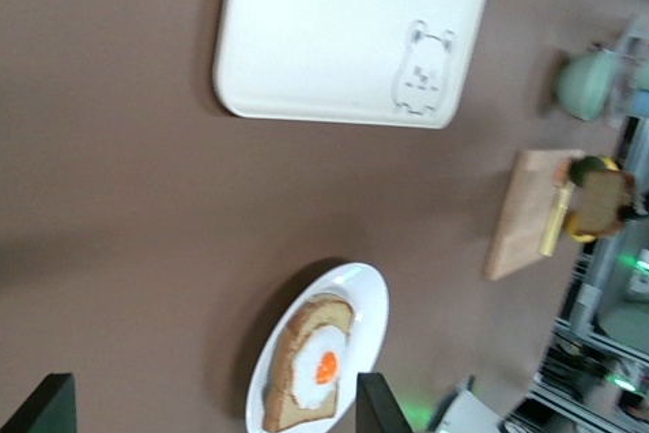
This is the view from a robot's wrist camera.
**Question:** Up or down in the image: which way must the white plate at column 355, row 282 move to reach the egg slice?
**Answer:** down

**Question:** to avoid bumping into the white plate at column 355, row 282, should the gripper go left or right?
**Answer:** left

**Question:** Would the gripper's fingertips be short of the egg slice after a 30 inches push forward? (yes/no)
**Answer:** no

**Question:** Would the egg slice need to move right to be level horizontally with the gripper, the gripper staying put? (yes/no)
**Answer:** no

